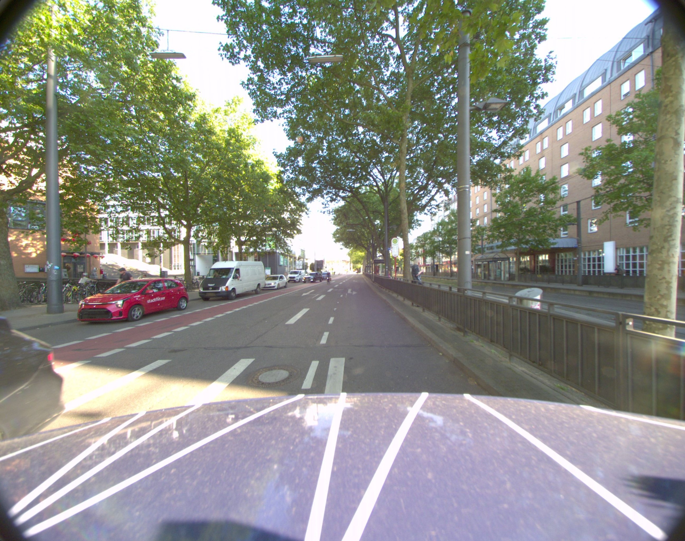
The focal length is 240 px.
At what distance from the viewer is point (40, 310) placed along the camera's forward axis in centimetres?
1090

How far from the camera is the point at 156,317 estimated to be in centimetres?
968

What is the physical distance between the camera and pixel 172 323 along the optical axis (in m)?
8.39

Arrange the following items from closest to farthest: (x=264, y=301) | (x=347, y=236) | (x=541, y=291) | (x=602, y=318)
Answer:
(x=602, y=318) < (x=264, y=301) < (x=541, y=291) < (x=347, y=236)

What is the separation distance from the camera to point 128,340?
645 centimetres

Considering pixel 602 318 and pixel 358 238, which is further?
pixel 358 238

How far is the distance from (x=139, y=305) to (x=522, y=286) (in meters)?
24.1

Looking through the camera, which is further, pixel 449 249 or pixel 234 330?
pixel 449 249

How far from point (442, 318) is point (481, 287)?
2004cm

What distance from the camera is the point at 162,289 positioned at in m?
9.80

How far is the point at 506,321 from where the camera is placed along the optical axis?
351cm

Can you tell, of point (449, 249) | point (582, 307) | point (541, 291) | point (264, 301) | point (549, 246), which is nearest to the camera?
point (582, 307)

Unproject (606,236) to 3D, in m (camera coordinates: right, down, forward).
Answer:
(30.32, -4.29, 27.72)

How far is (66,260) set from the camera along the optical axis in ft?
105

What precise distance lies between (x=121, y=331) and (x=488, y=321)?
10.1 metres

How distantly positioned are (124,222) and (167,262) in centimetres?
4523

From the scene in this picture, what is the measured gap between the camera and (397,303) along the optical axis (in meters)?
10.7

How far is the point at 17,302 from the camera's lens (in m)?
10.7

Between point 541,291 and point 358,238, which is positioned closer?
point 541,291

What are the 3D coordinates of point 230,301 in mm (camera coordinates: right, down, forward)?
(-6931, 1740, 14638)

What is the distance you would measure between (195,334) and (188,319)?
9.28ft

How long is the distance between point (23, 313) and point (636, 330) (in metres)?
21.9

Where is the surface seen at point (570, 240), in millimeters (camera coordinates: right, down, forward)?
(29602, -4236, 31427)
